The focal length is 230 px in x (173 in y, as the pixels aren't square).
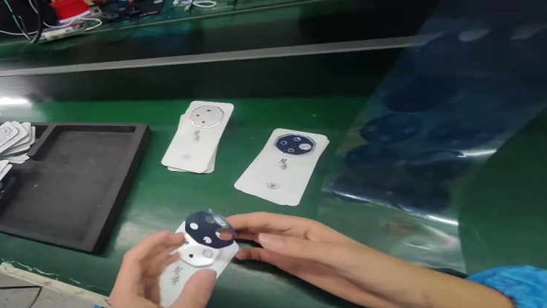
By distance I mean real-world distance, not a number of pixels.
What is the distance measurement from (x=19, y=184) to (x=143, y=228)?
27.4 centimetres

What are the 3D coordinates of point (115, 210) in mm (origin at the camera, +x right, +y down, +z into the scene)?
(-203, 106, 281)

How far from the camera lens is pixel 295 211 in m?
0.36

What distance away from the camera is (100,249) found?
9.76 inches

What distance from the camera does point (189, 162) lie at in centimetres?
36.8

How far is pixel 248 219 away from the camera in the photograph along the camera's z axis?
0.24m

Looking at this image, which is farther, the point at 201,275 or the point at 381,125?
the point at 381,125

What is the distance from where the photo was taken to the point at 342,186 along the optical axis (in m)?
0.40

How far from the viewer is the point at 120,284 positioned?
157 mm

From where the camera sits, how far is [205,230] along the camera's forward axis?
0.23 meters

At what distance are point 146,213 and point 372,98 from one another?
12.72 inches

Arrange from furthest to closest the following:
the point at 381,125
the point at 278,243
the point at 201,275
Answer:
the point at 381,125
the point at 278,243
the point at 201,275

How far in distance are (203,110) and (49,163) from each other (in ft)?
1.05

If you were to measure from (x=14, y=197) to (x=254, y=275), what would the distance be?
40.4 cm

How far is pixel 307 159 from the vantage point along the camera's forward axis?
1.389 feet

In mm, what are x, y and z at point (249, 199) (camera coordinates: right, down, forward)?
(-28, 84, 360)

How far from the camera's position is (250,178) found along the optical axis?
0.38m

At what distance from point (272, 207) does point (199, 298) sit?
0.20 metres

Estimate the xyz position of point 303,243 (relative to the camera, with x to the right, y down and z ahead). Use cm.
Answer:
(2.3, 9.4, 22.2)

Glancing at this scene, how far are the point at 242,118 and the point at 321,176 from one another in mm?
193

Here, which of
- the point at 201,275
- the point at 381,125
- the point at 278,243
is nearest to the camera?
the point at 201,275

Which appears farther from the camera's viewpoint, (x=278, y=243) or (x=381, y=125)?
(x=381, y=125)
